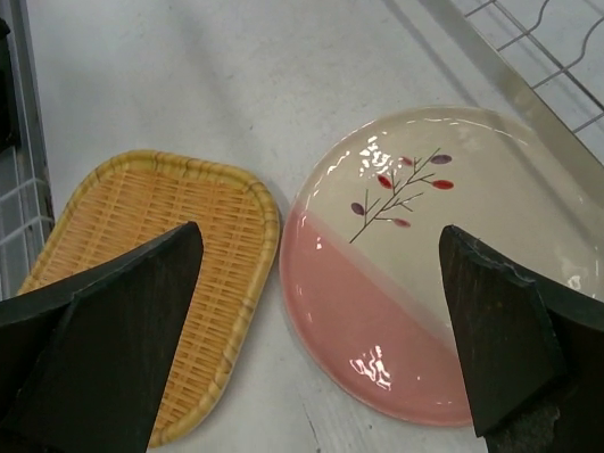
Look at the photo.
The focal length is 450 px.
A puck slides from the woven plate located at <139, 194> horizontally toward the right border of the image. Will it go over the image's central vertical line?
Answer: yes
Is the horizontal gap from the pink-and-cream floral round plate located at <420, 171> to the right edge bigger than half the image width?
Answer: no
